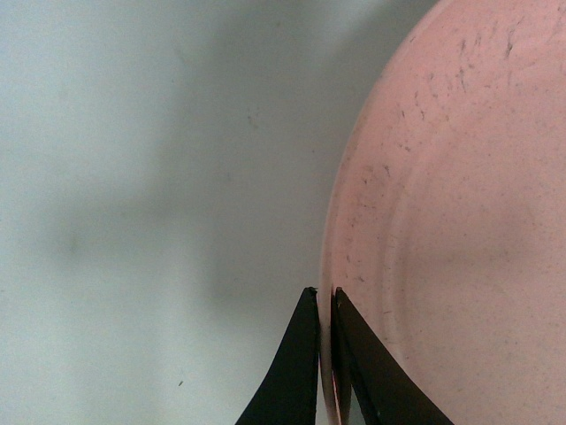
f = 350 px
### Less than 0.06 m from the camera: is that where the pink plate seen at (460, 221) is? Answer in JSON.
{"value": false}

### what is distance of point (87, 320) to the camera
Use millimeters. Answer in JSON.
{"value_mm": 127}

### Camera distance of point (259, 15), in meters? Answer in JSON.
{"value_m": 0.13}

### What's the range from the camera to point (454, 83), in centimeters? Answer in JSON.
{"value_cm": 12}

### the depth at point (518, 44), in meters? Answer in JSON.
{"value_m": 0.12}

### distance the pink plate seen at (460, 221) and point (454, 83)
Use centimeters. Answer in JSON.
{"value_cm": 5}

